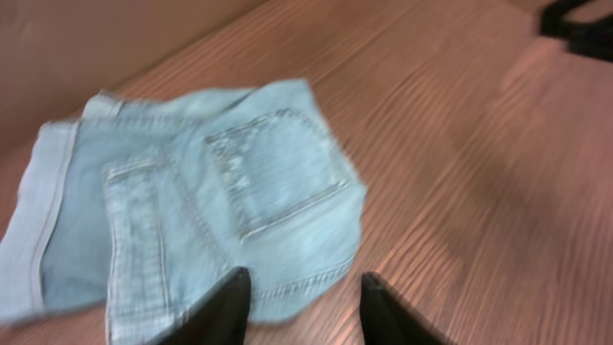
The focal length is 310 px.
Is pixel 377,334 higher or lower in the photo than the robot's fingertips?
lower
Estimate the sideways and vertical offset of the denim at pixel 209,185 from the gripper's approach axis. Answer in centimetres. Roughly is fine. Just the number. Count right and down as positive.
(-9, 7)
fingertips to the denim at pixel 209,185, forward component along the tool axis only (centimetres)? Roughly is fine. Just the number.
19
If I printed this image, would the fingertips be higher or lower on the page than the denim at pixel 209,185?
lower
